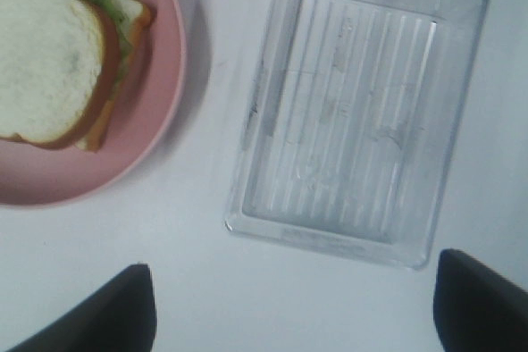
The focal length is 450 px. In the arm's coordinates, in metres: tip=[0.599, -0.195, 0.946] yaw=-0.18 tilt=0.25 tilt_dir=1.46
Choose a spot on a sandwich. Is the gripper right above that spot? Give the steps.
Sandwich: at (70, 32)
Going straight down, the gripper lands at: (283, 182)
Offset right in the picture ≈ -0.127 m
Offset up in the picture ≈ 0.094 m
Picture right, in the arm's axes = (cos(yaw), sin(yaw)) = (cos(-0.18), sin(-0.18)) = (0.984, -0.179)
Picture up, in the arm's axes = (-sin(yaw), cos(yaw)) = (0.179, 0.984)
Move = offset right × picture right + offset up × picture up = -0.127 × (0.984, -0.179) + 0.094 × (0.179, 0.984) = (-0.108, 0.115) m
Goal = tip + move = (0.599, -0.195) + (-0.108, 0.115) = (0.491, -0.080) m
Distance to move = √((-0.108)² + 0.115²) = 0.158 m
Lined up (within 0.02 m)? 0.158 ≥ 0.02, so no
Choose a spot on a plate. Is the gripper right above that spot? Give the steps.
Plate: at (37, 176)
Going straight down, the gripper lands at: (283, 182)
Offset right in the picture ≈ -0.171 m
Offset up in the picture ≈ 0.003 m
Picture right, in the arm's axes = (cos(yaw), sin(yaw)) = (cos(-0.18), sin(-0.18)) = (0.984, -0.179)
Picture up, in the arm's axes = (-sin(yaw), cos(yaw)) = (0.179, 0.984)
Move = offset right × picture right + offset up × picture up = -0.171 × (0.984, -0.179) + 0.003 × (0.179, 0.984) = (-0.168, 0.034) m
Goal = tip + move = (0.599, -0.195) + (-0.168, 0.034) = (0.431, -0.161) m
Distance to move = √((-0.168)² + 0.034²) = 0.171 m
Lined up (within 0.02 m)? 0.171 ≥ 0.02, so no
